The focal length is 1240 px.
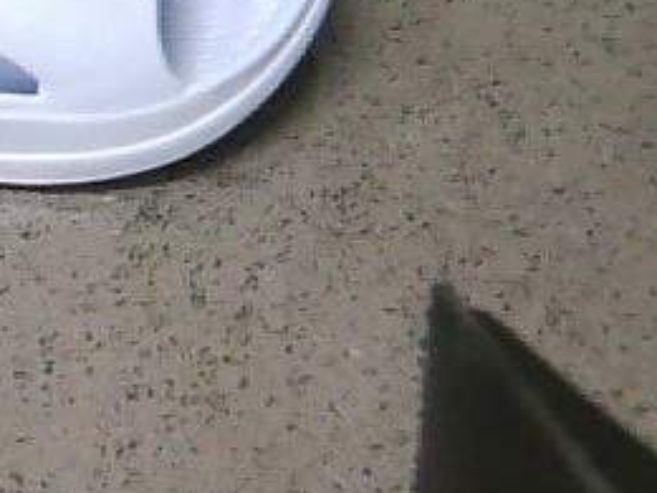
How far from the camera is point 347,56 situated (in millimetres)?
347

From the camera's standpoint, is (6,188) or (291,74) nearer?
(6,188)

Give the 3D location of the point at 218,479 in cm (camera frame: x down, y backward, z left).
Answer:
(4.9, -27.3, 2.4)

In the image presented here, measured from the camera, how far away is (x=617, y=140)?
0.34 m

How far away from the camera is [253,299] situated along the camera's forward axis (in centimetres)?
29.8

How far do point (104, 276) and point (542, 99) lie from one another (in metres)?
0.13

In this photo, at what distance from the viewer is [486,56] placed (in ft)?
1.16

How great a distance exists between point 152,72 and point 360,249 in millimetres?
66

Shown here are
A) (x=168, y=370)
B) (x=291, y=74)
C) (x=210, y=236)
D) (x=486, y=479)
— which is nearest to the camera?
(x=486, y=479)

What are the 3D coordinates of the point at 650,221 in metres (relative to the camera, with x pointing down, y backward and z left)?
(-0.007, -0.326, -0.079)

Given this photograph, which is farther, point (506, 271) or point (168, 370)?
point (506, 271)

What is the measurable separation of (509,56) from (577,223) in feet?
0.18

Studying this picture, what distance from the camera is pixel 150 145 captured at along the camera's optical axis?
0.30m

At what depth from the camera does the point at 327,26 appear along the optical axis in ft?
1.16

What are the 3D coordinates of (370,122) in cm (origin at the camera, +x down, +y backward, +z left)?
(-3.3, -33.5, -1.1)

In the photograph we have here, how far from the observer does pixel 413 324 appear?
0.985 feet

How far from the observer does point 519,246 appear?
1.040ft

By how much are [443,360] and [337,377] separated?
180 mm

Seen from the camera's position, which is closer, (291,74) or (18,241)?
(18,241)

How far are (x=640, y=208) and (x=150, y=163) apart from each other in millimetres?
123

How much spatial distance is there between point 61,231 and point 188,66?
0.05m

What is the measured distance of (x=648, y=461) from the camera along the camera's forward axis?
0.09 m

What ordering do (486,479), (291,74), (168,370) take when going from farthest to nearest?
1. (291,74)
2. (168,370)
3. (486,479)
